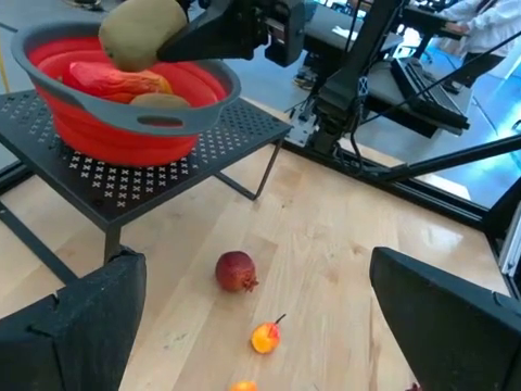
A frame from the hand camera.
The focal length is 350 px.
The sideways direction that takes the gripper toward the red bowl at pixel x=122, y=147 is left.
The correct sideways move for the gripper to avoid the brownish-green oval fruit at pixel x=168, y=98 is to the right.
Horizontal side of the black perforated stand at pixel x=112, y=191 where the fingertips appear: right
